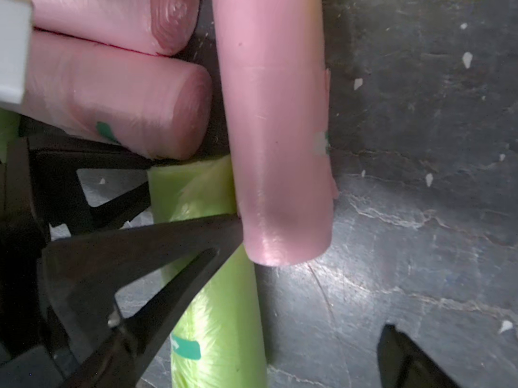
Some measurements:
range to the pink roll at <267, 99>: 14.2 cm.
vertical aim offset for the pink roll at <267, 99>, gripper frame: 4.8 cm up.
